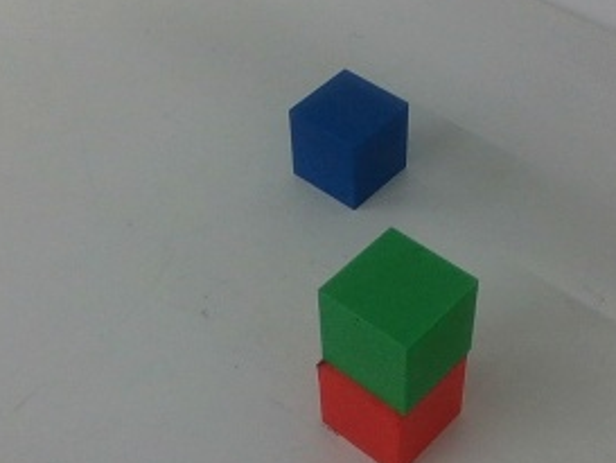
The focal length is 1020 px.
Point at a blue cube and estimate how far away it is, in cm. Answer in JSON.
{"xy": [350, 134], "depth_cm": 56.7}
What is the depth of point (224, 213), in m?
0.600
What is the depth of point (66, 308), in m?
0.557
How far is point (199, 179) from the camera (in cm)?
61.7
